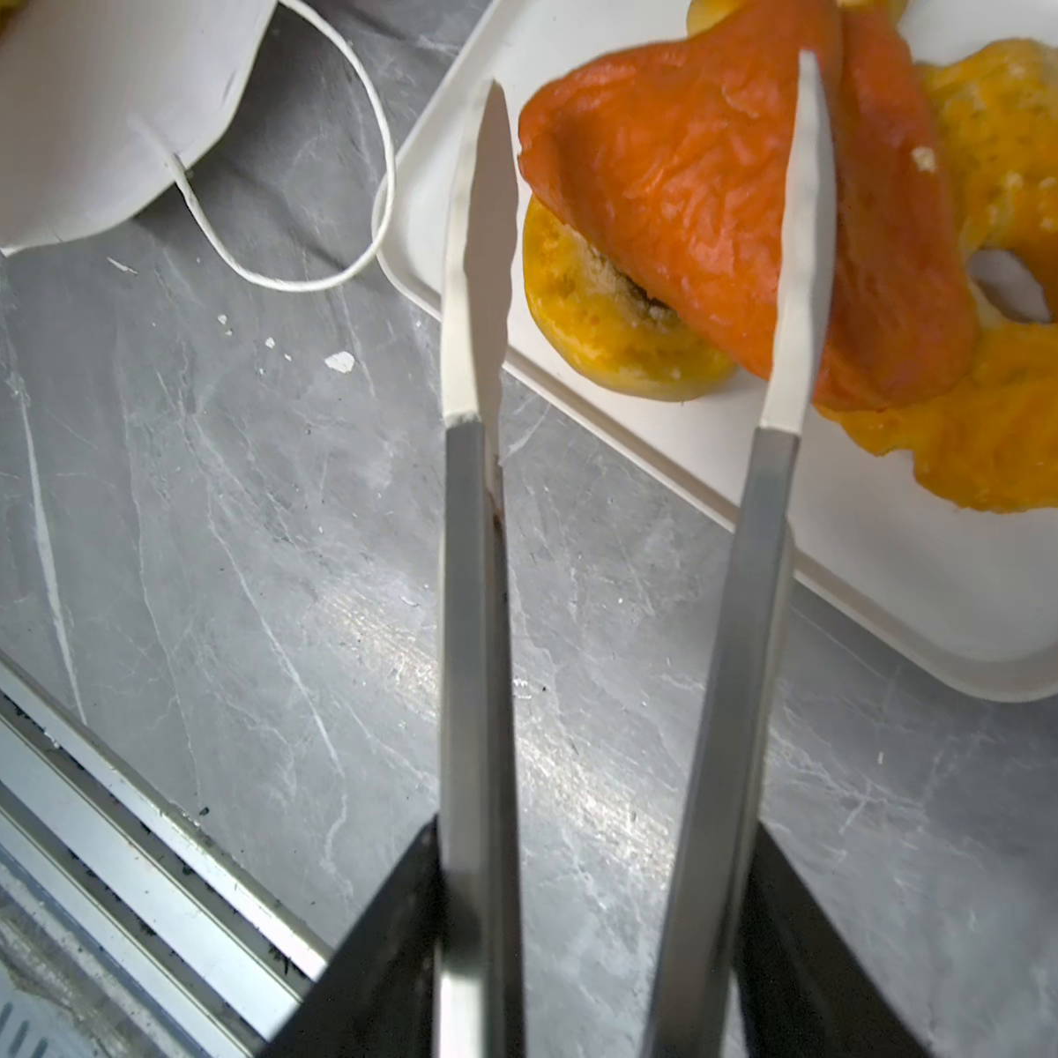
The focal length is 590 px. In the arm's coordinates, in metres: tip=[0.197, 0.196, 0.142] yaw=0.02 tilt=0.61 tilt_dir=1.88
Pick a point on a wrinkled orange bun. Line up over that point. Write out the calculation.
Wrinkled orange bun: at (658, 137)
Where the gripper would land: (652, 698)
Gap right in the picture ≈ 0.012 m
Gap up in the picture ≈ 0.147 m
Picture right, in the arm's axes = (cos(yaw), sin(yaw)) = (cos(0.02), sin(0.02)) = (1.000, 0.020)
Picture up, in the arm's axes = (-sin(yaw), cos(yaw)) = (-0.020, 1.000)
Move = gap right * picture right + gap up * picture up = 0.012 * (1.000, 0.020) + 0.147 * (-0.020, 1.000) = (0.009, 0.147) m
New position = tip + move = (0.197, 0.196) + (0.009, 0.147) = (0.206, 0.343) m
Distance to move = sqrt(0.009^2 + 0.147^2) = 0.147 m
Lined up already (within 0.02 m)? 0.147 >= 0.02, so no
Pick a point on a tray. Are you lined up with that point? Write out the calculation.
Tray: at (1004, 597)
Where the gripper would land: (652, 698)
Gap right in the picture ≈ 0.121 m
Gap up in the picture ≈ 0.036 m
Picture right, in the arm's axes = (cos(yaw), sin(yaw)) = (cos(0.02), sin(0.02)) = (1.000, 0.020)
Picture up, in the arm's axes = (-sin(yaw), cos(yaw)) = (-0.020, 1.000)
Move = gap right * picture right + gap up * picture up = 0.121 * (1.000, 0.020) + 0.036 * (-0.020, 1.000) = (0.120, 0.038) m
New position = tip + move = (0.197, 0.196) + (0.120, 0.038) = (0.317, 0.234) m
Distance to move = sqrt(0.120^2 + 0.038^2) = 0.126 m
Lined up (within 0.02 m)? 0.126 >= 0.02, so no
